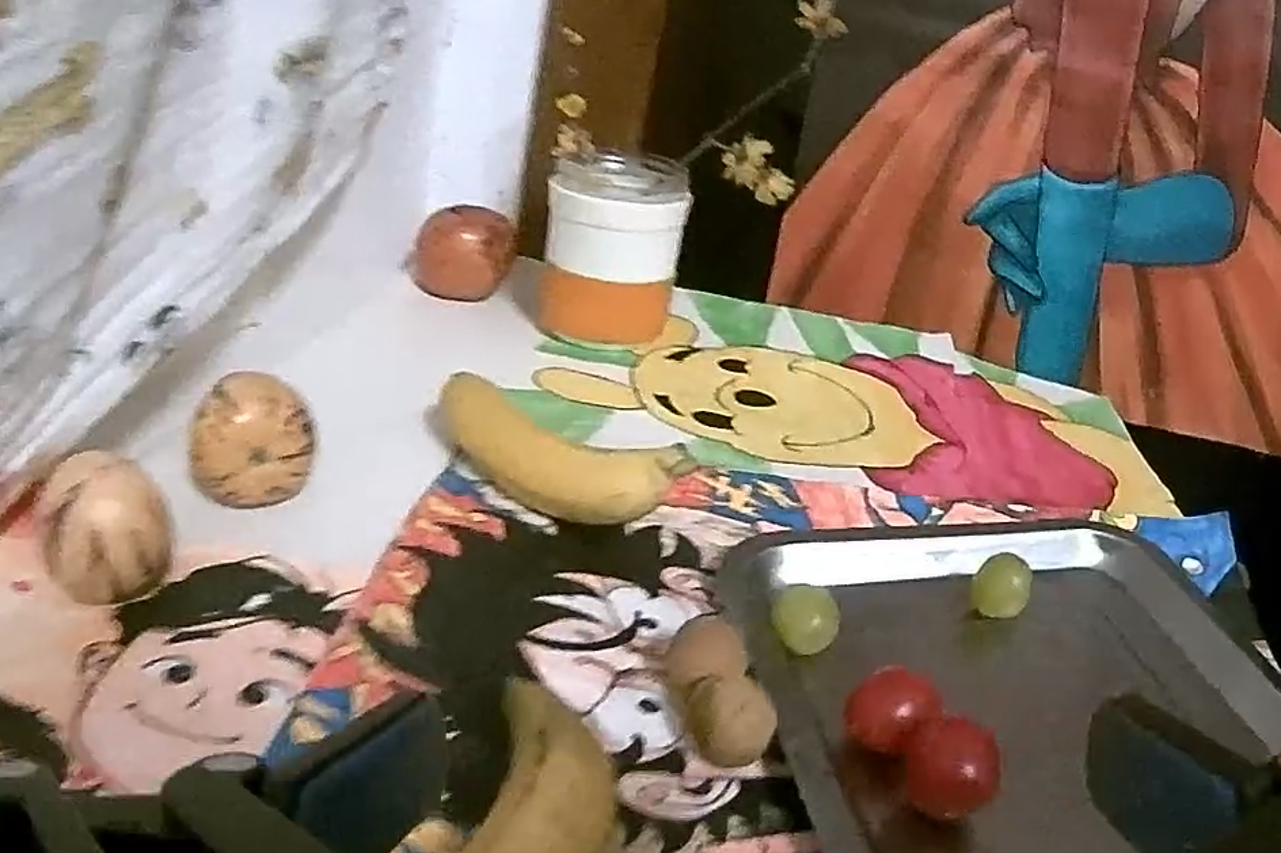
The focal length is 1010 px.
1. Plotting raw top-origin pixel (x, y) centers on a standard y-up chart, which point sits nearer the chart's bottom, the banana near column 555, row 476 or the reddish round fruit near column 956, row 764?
The banana
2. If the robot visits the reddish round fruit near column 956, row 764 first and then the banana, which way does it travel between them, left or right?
Left
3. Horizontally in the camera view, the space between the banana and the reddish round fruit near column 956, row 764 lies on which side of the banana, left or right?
Right
